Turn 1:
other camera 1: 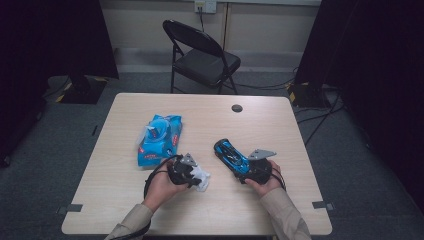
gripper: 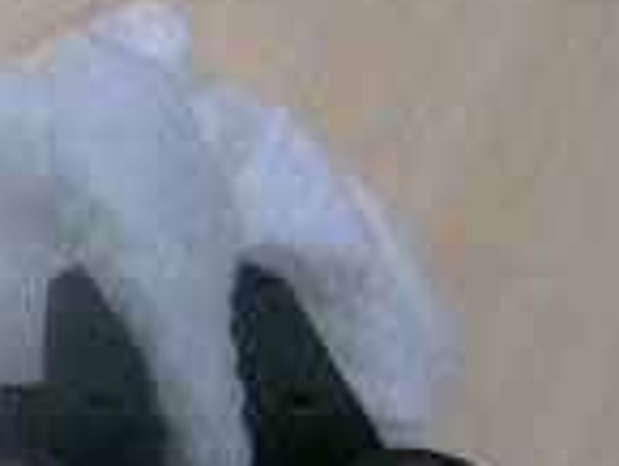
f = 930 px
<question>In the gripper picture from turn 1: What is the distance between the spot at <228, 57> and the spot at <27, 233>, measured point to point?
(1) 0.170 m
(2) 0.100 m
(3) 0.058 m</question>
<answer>(3) 0.058 m</answer>
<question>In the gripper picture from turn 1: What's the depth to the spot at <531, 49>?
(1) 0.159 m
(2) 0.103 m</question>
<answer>(1) 0.159 m</answer>
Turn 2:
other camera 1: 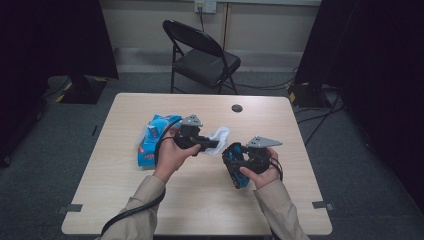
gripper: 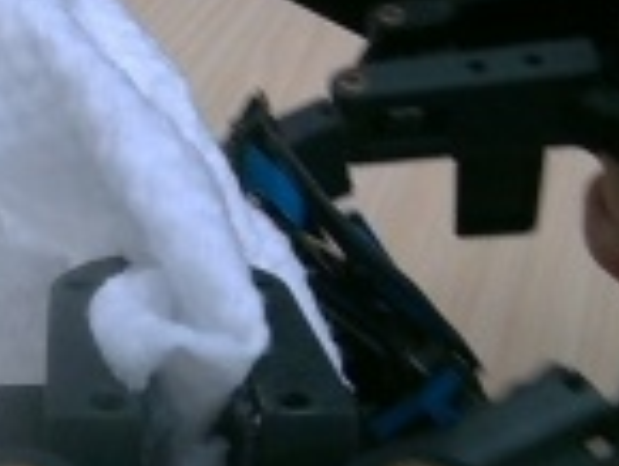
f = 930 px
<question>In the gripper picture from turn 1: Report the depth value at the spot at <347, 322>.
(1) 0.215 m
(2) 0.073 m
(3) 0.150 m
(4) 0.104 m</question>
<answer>(4) 0.104 m</answer>
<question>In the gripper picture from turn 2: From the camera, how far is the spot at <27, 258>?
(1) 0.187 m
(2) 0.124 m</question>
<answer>(2) 0.124 m</answer>
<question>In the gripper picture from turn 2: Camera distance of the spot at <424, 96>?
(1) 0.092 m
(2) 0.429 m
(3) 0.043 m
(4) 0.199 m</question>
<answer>(4) 0.199 m</answer>
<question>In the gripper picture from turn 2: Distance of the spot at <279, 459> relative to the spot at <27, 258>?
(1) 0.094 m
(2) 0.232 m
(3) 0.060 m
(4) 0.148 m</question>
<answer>(3) 0.060 m</answer>
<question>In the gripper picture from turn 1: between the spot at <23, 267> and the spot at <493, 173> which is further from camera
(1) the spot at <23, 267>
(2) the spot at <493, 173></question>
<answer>(2) the spot at <493, 173></answer>
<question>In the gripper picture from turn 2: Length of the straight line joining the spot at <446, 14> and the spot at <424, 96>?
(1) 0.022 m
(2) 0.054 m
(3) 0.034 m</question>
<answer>(1) 0.022 m</answer>
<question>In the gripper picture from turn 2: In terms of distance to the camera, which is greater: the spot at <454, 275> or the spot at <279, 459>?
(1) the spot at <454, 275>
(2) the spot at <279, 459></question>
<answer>(1) the spot at <454, 275></answer>
